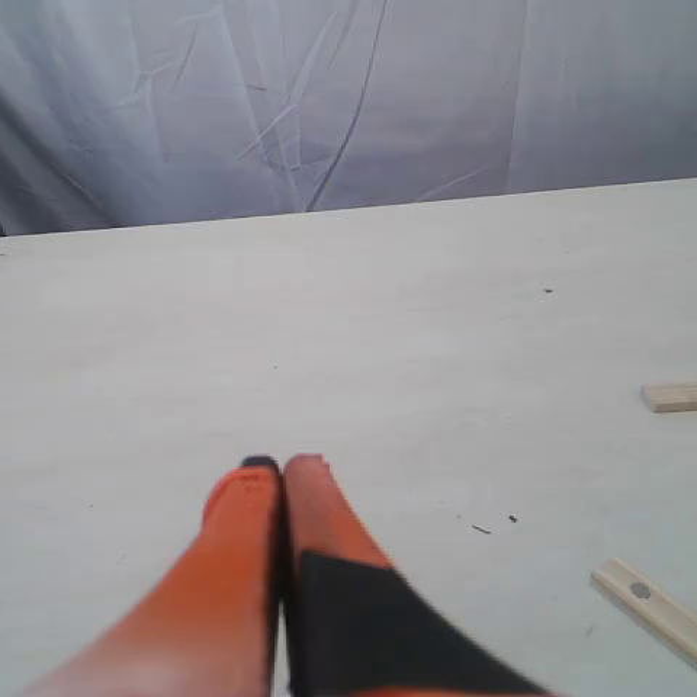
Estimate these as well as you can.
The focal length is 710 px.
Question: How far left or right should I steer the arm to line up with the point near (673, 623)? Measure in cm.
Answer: Right 15.8 cm.

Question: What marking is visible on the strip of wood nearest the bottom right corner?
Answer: A dark, roundish spot

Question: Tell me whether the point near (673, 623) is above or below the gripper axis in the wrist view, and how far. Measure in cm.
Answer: Down 14.6 cm.

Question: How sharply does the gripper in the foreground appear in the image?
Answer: The gripper in the foreground appears blurred and out of focus.

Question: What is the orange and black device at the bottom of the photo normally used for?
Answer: Gripping and picking up objects

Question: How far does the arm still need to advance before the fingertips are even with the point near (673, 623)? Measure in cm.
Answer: 12.8 cm.

